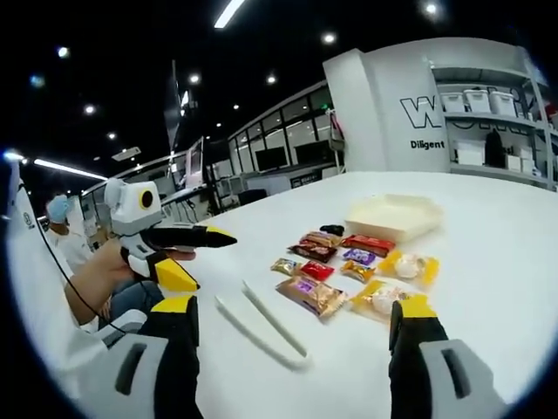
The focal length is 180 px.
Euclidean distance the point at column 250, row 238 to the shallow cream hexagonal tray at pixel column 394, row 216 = 0.3m
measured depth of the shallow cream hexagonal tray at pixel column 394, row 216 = 0.4m
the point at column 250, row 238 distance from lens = 0.4m
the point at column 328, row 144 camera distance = 2.9m
